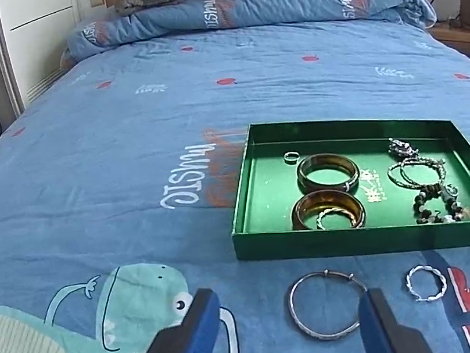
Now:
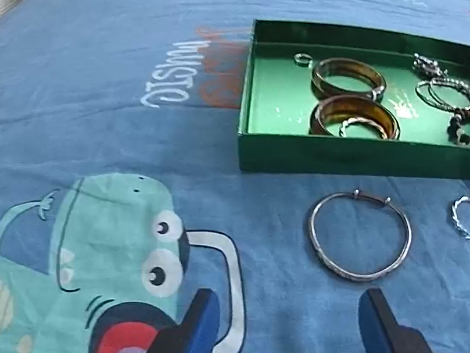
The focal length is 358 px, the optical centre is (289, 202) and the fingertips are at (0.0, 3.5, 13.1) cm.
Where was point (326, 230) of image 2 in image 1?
[301, 303]
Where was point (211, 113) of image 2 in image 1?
[215, 213]
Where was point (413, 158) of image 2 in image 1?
[376, 239]
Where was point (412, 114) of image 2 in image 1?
[381, 197]
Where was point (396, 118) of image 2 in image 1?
[364, 205]
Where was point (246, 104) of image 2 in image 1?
[241, 206]
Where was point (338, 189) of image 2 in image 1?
[313, 270]
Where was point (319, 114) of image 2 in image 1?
[299, 210]
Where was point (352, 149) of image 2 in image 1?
[323, 238]
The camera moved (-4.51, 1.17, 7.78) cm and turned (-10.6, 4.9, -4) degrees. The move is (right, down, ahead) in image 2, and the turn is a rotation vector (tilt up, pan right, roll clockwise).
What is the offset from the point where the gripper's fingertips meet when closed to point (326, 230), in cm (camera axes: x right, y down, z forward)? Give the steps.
Same point in image 1: (301, 303)
Lens distortion: small
Without the rotation = (301, 303) rotated by (10.6, -4.9, 4) degrees = (266, 234)
Disparity in x = 266 − 326 = -60 px
Pixels from centre = 266 − 289 = -23 px
Depth = (focal length × move right − pixels from centre × move ahead) / disparity = (358 × (-4.51) − (-23) × 7.78) / (-60) = (-1614.58 − (-178.94)) / (-60) = -1435.64 / (-60) = 23.9 cm
Right of the camera = (x − centre x) × depth / focal length = (326 − 289) × 23.9 / 358 = 2.5 cm
Down from the camera = (y − centre y) × depth / focal length = (230 − 202) × 23.9 / 358 = 1.9 cm
From the fingertips = (right, down, depth) − fingertips = (2.5, 1.9, 23.9) − (0.0, 3.5, 13.1) = (2.5, -1.6, 10.8) cm
Between the fingers? no
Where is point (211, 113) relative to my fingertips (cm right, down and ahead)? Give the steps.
Same point in image 1: (215, 213)
Lens distortion: too large to triangulate
Estimated depth ≈ 30.6 cm
Right of the camera ≈ -7.0 cm
Down from the camera ≈ -7.9 cm
From the fingertips = (right, down, depth) − fingertips = (-7.0, -7.9, 30.6) − (0.0, 3.5, 13.1) = (-7.0, -11.4, 17.5) cm
Between the fingers? no
